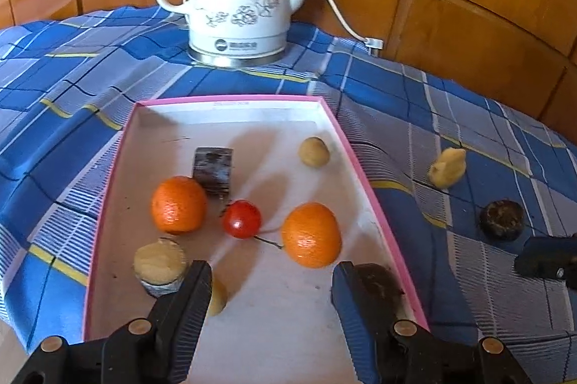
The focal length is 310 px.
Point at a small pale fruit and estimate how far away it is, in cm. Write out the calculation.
Pixel: (314, 151)
Endpoints: (303, 142), (325, 164)
Span in the image = √((325 − 303)² + (164 − 142)²) = 31 px
Real span ≈ 2.7 cm
Distance = focal length × real span / span in the image = 310 × 2.7 / 31 = 27.0 cm
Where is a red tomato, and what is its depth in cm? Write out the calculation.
Pixel: (242, 219)
Endpoints: (225, 209), (259, 232)
Span in the image = √((259 − 225)² + (232 − 209)²) = 41 px
Real span ≈ 2.7 cm
Distance = focal length × real span / span in the image = 310 × 2.7 / 41 = 20.4 cm
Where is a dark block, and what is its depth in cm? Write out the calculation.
Pixel: (212, 163)
Endpoints: (209, 196), (213, 147)
Span in the image = √((213 − 209)² + (196 − 147)²) = 49 px
Real span ≈ 3.6 cm
Distance = focal length × real span / span in the image = 310 × 3.6 / 49 = 22.8 cm
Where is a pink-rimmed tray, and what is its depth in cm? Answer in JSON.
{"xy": [113, 189], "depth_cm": 20.5}
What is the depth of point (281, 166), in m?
0.266
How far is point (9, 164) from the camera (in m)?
0.233
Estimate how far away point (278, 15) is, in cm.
36.8
